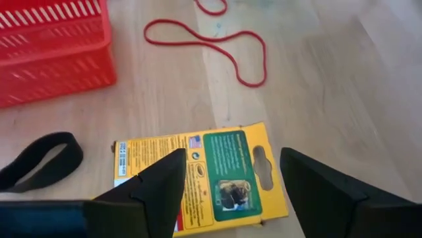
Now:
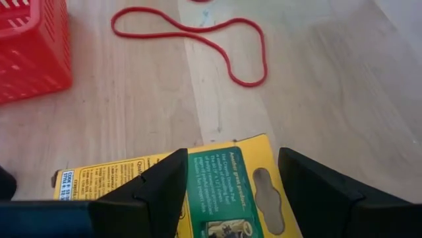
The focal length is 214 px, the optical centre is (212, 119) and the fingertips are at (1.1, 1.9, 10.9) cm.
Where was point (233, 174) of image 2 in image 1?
[238, 149]
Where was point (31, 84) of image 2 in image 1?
[90, 81]
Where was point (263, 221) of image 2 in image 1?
[258, 181]
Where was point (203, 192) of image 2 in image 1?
[217, 160]
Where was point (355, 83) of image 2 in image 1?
[335, 87]
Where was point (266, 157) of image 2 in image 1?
[262, 138]
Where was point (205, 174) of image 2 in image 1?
[219, 148]
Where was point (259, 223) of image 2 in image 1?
[255, 183]
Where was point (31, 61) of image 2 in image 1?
[97, 65]
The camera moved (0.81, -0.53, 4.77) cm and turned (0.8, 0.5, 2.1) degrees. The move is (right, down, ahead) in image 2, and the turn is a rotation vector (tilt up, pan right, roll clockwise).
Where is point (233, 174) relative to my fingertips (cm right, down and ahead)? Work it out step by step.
Same point in image 1: (238, 149)
Lens distortion: small
Without the rotation = (238, 149) rotated by (-0.8, -0.5, -2.1) degrees = (237, 151)
Disparity in y = 151 - 174 = -23 px
Pixels from centre = 151 - 119 = 32 px
Depth = (focal length · move down - pixels from centre · move ahead) / disparity = (214 · (-0.53) - 32 · 4.77) / (-23) = (-113.42 - 152.64) / (-23) = -266.06 / (-23) = 11.6 cm
Right of the camera = (x - centre x) · depth / focal length = (233 - 212) · 11.6 / 214 = 1.1 cm
Down from the camera = (y - centre y) · depth / focal length = (174 - 119) · 11.6 / 214 = 3.0 cm
Offset = (right, down, depth) - fingertips = (1.1, 3.0, 11.6) - (1.1, 1.9, 10.9) = (0.0, 1.1, 0.7) cm
Is that point where the fingertips would close? maybe
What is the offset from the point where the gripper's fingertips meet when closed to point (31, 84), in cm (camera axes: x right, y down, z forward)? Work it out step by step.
Same point in image 1: (90, 81)
Lens distortion: small
Without the rotation = (90, 81) rotated by (-0.8, -0.5, -2.1) degrees = (87, 88)
Disparity in x = 87 - 31 = 56 px
Pixels from centre = 87 - 212 = -125 px
Depth = (focal length · move right - pixels from centre · move ahead) / disparity = (214 · 0.81 - (-125) · 4.77) / 56 = (173.34 - (-596.25)) / 56 = 769.59 / 56 = 13.7 cm
Right of the camera = (x - centre x) · depth / focal length = (31 - 212) · 13.7 / 214 = -11.6 cm
Down from the camera = (y - centre y) · depth / focal length = (84 - 119) · 13.7 / 214 = -2.2 cm
Offset = (right, down, depth) - fingertips = (-11.6, -2.2, 13.7) - (1.1, 1.9, 10.9) = (-12.7, -4.1, 2.8) cm
Is that point where the fingertips would close? no
